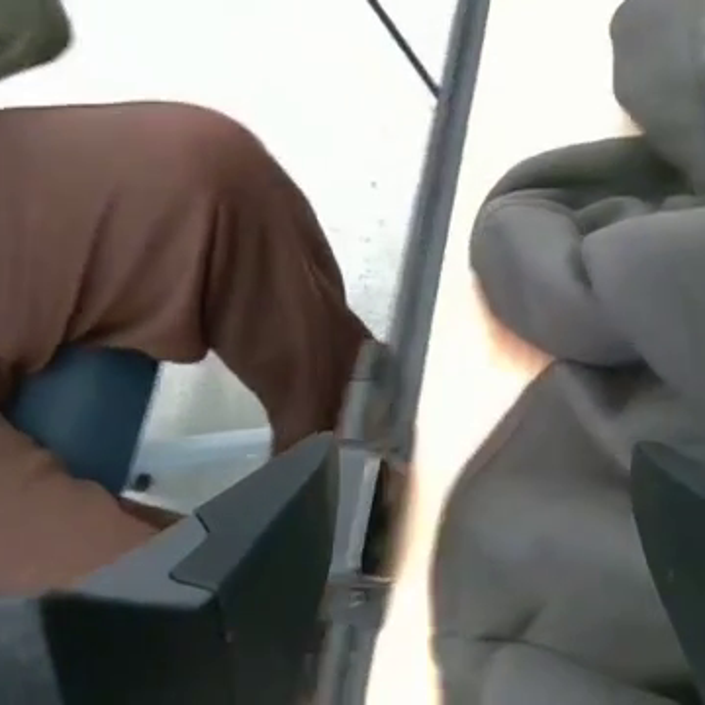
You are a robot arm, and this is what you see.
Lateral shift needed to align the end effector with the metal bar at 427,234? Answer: 0.5 in left
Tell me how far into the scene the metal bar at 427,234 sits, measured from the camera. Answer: 11.6 in
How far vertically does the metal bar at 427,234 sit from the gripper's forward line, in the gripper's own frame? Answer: 0.2 in up
